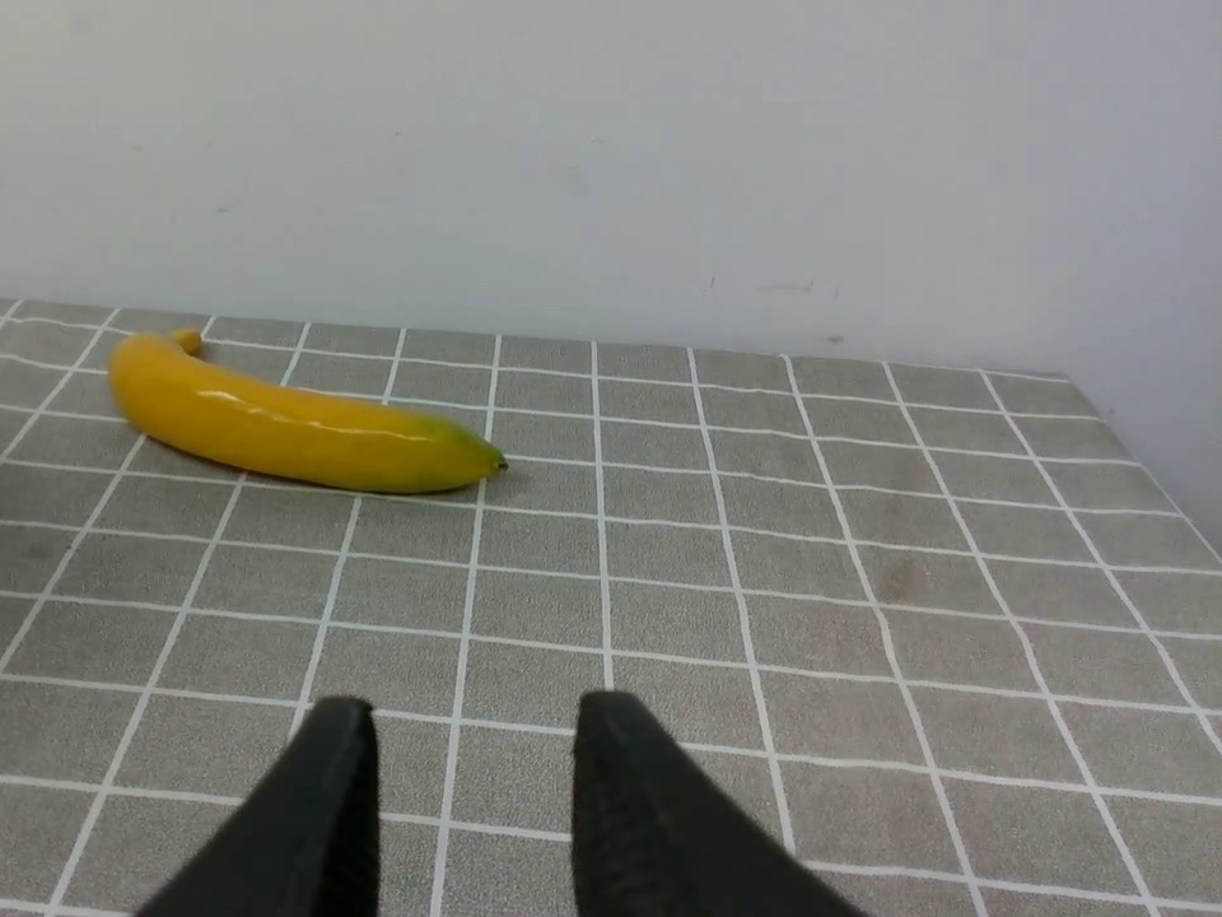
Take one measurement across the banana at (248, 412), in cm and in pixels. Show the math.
Real span ~ 16.1 cm
Opposite edges: (108, 364), (466, 487)
Span in the image = sqrt((466 - 108)**2 + (487 - 364)**2) = 379 px
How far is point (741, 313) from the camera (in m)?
0.57
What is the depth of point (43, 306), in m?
0.58
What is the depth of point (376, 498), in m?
0.45
